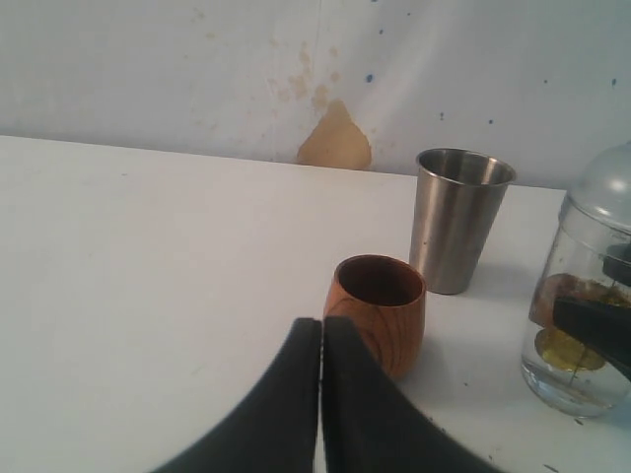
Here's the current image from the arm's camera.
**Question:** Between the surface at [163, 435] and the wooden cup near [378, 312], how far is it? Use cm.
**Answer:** About 15.8 cm.

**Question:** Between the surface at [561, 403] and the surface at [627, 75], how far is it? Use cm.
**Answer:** About 53.9 cm.

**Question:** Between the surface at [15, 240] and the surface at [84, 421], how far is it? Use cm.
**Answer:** About 25.6 cm.

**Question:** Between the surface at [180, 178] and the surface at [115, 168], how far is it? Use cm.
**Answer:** About 9.1 cm.

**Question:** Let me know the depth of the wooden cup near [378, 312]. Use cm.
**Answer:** About 31.8 cm.

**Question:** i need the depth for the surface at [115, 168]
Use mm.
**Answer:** About 670 mm.

